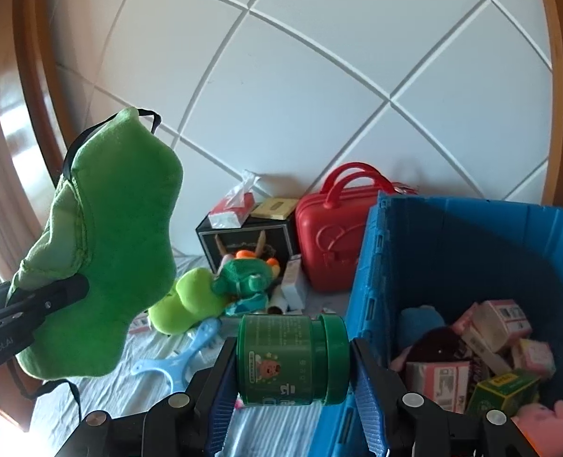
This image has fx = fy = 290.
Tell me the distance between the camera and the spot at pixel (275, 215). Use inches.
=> roughly 29.2 inches
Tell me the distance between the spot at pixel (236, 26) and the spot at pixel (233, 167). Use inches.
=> roughly 16.2 inches
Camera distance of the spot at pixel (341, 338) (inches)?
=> roughly 4.0 inches
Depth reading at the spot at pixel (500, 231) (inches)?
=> roughly 16.3 inches
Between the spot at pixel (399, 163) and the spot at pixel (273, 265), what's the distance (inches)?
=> roughly 16.7 inches
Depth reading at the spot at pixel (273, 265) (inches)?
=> roughly 28.9 inches
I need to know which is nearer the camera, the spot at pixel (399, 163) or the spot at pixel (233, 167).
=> the spot at pixel (399, 163)
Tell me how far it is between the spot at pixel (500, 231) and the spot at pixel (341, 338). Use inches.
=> roughly 19.1 inches
